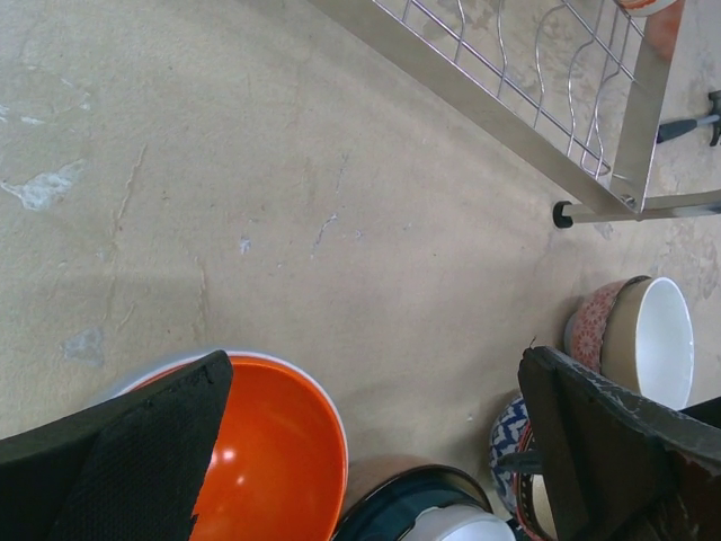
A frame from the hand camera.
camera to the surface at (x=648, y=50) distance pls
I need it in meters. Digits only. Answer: 0.365
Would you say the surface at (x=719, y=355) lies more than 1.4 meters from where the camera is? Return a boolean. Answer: false
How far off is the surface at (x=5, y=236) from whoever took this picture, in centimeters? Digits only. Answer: 21.0
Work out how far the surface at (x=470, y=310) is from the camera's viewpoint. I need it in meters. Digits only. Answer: 0.350
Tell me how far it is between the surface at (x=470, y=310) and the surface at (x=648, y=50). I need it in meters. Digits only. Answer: 0.255
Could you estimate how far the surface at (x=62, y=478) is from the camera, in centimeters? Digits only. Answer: 7.6
